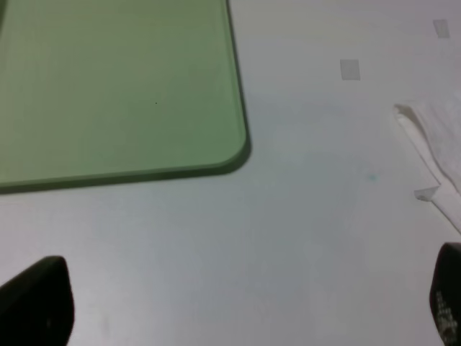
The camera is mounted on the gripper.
forward reach from the gripper tips to the white cloth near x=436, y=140 - 29.7 cm
the white cloth left-right offset from the gripper axis - Right: 19.1 cm
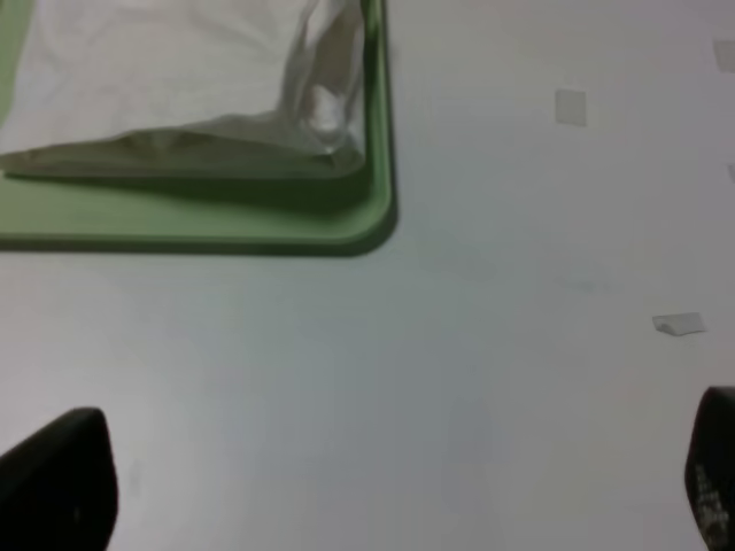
forward reach from the gripper tips to the tray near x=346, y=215 - 30.7 cm
the tray left-right offset from the gripper axis - Left: 1.9 cm
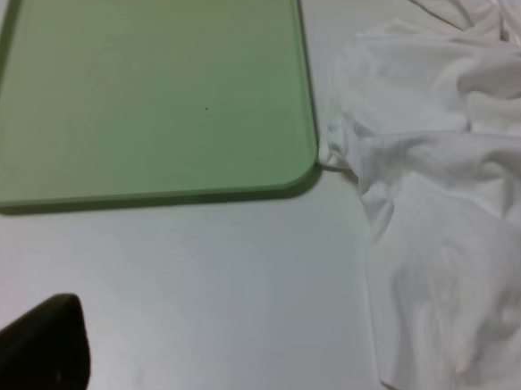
forward reach from the gripper tips to the white cloth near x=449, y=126 - 34.7 cm
the white cloth left-right offset from the gripper axis - Right: 13.6 cm
